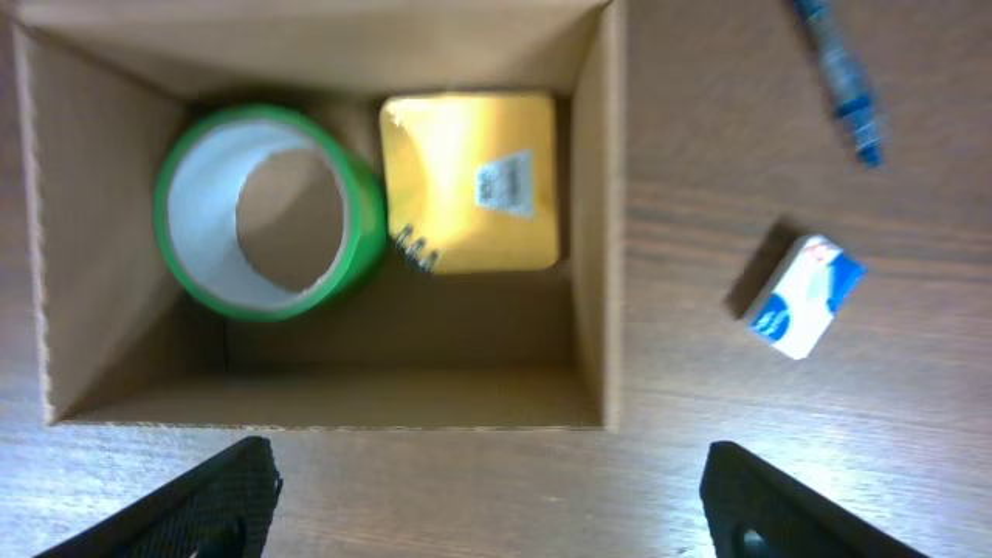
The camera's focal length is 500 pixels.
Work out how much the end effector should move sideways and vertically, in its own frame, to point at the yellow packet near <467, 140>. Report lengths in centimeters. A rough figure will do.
The sideways and vertical offset from the gripper's axis to the yellow packet near <467, 140> is 1 cm left and 3 cm up.
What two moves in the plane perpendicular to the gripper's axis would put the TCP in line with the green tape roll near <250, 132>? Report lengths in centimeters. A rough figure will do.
The sideways and vertical offset from the gripper's axis to the green tape roll near <250, 132> is 11 cm left and 4 cm up.
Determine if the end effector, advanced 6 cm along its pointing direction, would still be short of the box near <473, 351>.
Yes.
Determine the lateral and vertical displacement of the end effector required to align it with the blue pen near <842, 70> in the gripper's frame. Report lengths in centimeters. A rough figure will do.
The sideways and vertical offset from the gripper's axis to the blue pen near <842, 70> is 17 cm right and 6 cm up.
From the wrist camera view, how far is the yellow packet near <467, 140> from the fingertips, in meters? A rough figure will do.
About 0.17 m.
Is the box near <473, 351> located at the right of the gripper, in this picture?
No.
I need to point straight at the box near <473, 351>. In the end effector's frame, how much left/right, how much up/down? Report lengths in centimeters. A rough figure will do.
The alignment correction needed for the box near <473, 351> in the end effector's frame is 1 cm left and 7 cm down.
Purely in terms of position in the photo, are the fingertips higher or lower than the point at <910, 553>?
In the photo, the fingertips appear higher than the point at <910, 553>.
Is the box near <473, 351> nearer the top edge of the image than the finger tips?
Yes.
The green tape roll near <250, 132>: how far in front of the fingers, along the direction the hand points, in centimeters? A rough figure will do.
16 cm along the approach axis.
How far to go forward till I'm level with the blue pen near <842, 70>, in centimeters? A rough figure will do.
19 cm from the fingertips.
